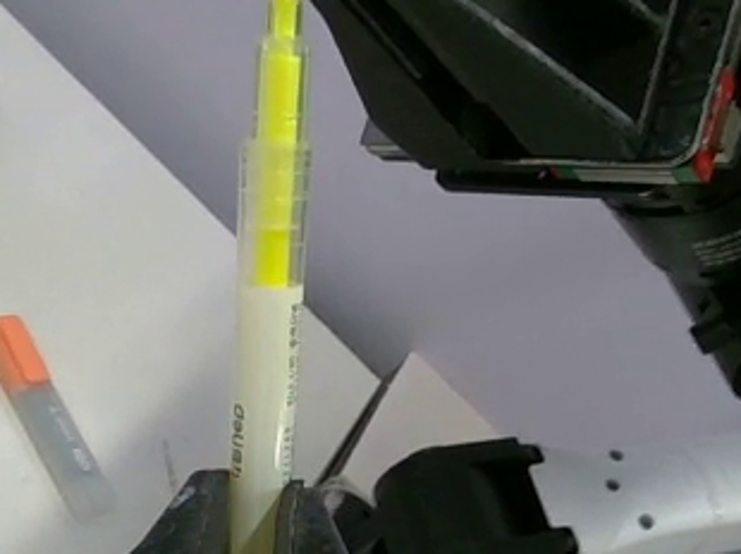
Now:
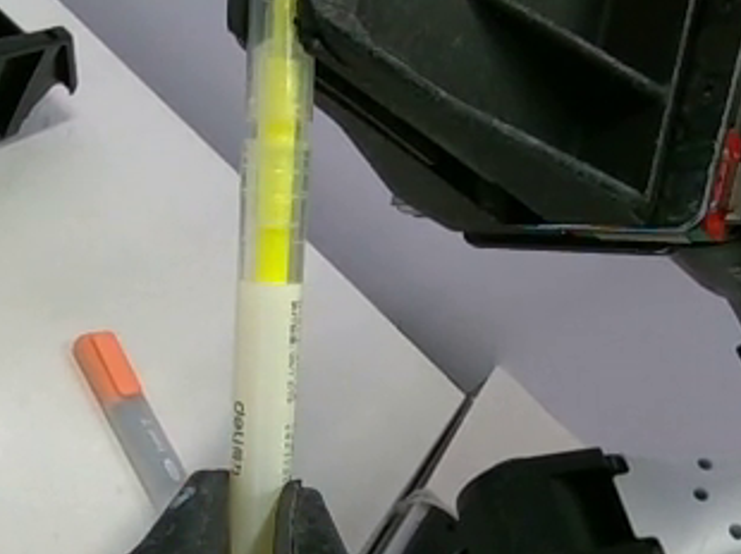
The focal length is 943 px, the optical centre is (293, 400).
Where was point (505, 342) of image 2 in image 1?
[423, 329]
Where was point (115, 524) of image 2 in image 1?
[22, 516]
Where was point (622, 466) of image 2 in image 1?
[538, 456]
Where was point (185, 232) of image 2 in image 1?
[95, 213]
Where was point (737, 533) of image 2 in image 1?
[646, 523]
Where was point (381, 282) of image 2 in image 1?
hidden
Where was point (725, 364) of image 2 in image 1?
[633, 351]
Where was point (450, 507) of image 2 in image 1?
[367, 495]
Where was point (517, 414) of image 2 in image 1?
[432, 401]
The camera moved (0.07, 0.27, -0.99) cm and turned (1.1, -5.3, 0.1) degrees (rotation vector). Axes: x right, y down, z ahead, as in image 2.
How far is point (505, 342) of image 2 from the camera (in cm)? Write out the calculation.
In image 1: (423, 329)
Lens distortion: small
Corrected for the turn = (423, 329) rotated by (-1.1, 5.3, -0.1) degrees = (513, 346)
Parallax in x = 513 - 505 = 8 px, too small to triangulate
Estimated depth ≈ 73.1 cm
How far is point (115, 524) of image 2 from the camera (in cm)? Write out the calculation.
In image 1: (22, 516)
Lens distortion: small
Corrected for the turn = (22, 516) rotated by (-1.1, 5.3, -0.1) degrees = (114, 532)
Parallax in y = 532 - 524 = 8 px, too small to triangulate
Estimated depth ≈ 45.4 cm
